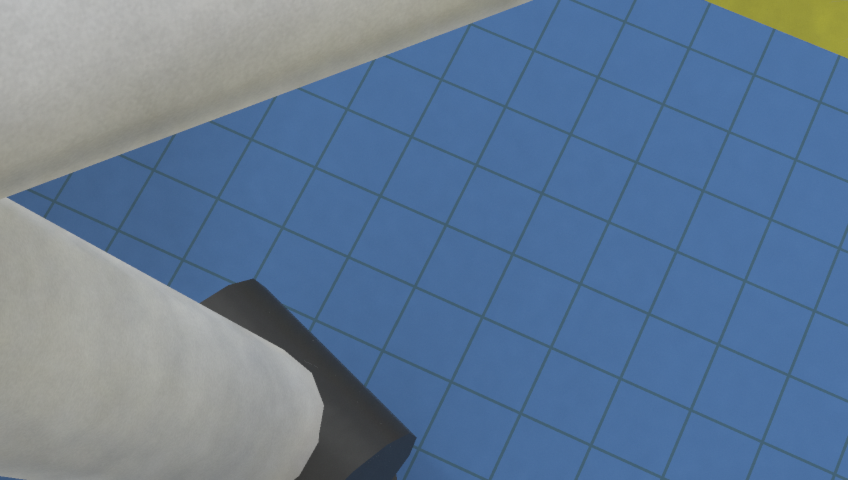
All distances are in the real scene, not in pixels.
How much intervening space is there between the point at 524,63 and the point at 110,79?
0.58m

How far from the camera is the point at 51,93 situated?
213 millimetres

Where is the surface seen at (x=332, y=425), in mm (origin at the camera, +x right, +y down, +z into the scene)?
(-31, 62, 531)

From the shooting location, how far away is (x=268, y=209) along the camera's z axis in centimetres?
75.6

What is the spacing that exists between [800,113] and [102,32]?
24.04 inches

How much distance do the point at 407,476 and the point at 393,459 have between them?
0.15 m

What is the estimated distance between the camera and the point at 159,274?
0.74m

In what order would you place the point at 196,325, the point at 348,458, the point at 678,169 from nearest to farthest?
the point at 196,325
the point at 348,458
the point at 678,169

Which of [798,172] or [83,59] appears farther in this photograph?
[798,172]

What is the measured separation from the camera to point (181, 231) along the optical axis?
75.1 cm

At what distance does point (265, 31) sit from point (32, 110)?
0.04m

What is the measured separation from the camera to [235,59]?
9.21 inches

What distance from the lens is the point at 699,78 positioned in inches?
30.93

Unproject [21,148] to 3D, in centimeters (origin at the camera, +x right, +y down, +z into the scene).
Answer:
(-5.5, -1.2, 21.6)

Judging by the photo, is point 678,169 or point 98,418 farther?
point 678,169

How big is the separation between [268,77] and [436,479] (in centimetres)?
48.4

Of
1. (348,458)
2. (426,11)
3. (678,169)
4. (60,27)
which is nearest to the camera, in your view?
(60,27)

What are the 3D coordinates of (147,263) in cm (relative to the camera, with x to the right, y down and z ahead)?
(-13.0, 1.1, 74.5)

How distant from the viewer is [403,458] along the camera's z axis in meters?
0.57

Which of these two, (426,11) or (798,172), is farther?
(798,172)

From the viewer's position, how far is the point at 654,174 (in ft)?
2.51

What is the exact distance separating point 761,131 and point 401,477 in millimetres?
246

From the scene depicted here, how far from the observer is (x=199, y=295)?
2.425ft
